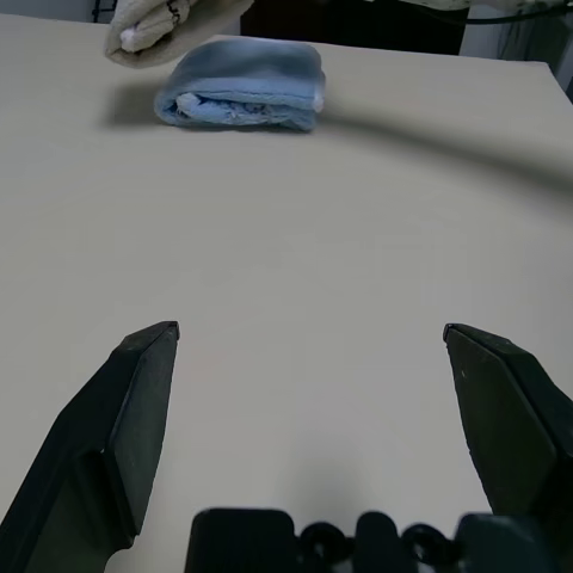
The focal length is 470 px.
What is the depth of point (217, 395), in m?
0.209
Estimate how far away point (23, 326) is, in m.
0.237
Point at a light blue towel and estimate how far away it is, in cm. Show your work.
Location: (236, 80)
Edges: (168, 80), (323, 86)
Apparent span = sqrt((323 - 168)^2 + (86 - 80)^2) = 155 px
Real span ≈ 14.8 cm
Depth = focal length * real span / apparent span = 470 * 14.8 / 155 = 44.9 cm
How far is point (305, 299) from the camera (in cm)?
26.4
